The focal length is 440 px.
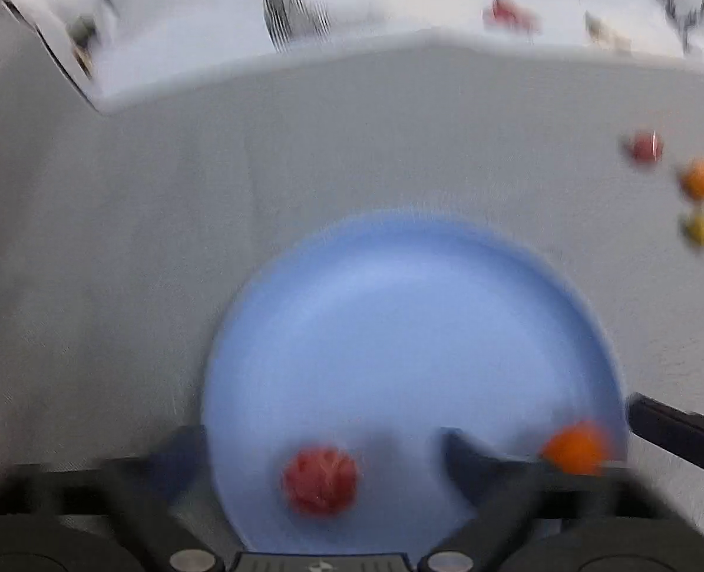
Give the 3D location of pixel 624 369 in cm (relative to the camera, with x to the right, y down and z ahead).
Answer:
(15.8, 4.4, 21.4)

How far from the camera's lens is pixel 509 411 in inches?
7.69

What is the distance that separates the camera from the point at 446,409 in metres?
0.196

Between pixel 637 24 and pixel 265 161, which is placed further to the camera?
pixel 637 24

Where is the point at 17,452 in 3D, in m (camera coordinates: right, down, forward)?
(-0.159, 0.076, 0.152)

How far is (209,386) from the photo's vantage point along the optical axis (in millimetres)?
176

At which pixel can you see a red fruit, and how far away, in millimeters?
(319, 479), 163 millimeters

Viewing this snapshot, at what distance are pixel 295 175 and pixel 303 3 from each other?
0.807 ft

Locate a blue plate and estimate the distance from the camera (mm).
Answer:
[396, 318], 216 mm

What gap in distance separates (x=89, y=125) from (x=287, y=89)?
165 mm

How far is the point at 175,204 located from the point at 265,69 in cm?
16.5

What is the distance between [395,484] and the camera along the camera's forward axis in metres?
0.178

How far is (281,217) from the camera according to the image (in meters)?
0.258

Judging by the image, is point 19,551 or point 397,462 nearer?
point 19,551

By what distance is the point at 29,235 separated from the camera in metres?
0.213

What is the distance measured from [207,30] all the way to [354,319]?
1.127 feet

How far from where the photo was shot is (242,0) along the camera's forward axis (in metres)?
0.373

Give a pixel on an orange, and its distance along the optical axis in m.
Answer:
(576, 447), 0.151 m

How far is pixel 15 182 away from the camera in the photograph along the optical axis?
20.8 centimetres

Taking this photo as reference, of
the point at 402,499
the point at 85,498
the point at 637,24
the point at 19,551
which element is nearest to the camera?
the point at 19,551
